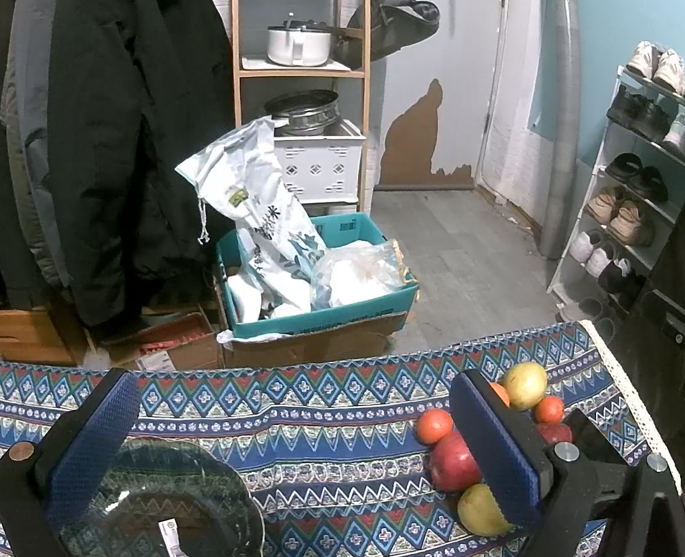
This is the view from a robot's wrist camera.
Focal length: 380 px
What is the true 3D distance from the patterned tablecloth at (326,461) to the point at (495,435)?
Roughly 372 millimetres.
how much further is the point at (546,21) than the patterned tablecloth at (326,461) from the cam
The point at (546,21) sits 840 millimetres further back.
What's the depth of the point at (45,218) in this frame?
I'd estimate 481 millimetres.
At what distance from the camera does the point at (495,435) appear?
The depth is 85 millimetres.
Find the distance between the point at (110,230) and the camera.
Roughly 552 millimetres from the viewpoint.
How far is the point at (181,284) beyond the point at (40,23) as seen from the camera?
Approximately 597 millimetres.
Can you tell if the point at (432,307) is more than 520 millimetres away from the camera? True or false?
True.
